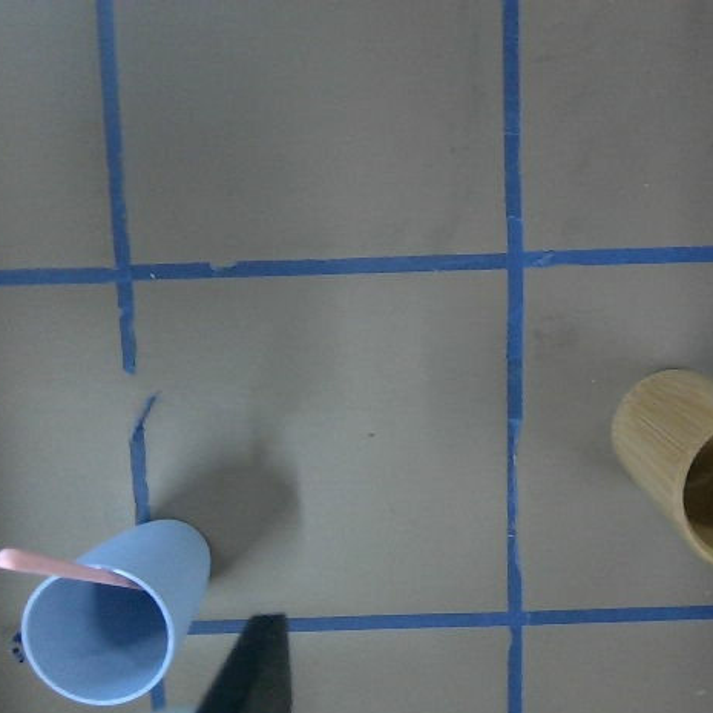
Operator: Would you need to slide right to line up with the cup at (101, 643)?
Options: Yes | No
Robot: No
Operator: What's the distance from my viewpoint to the cup at (101, 643)?
Options: 415 mm | 850 mm
Robot: 415 mm
Operator: on the wrist cam picture how far up or down is the cup at (101, 643) from where the fingers aim
Options: down 130 mm | up 130 mm
Robot: down 130 mm
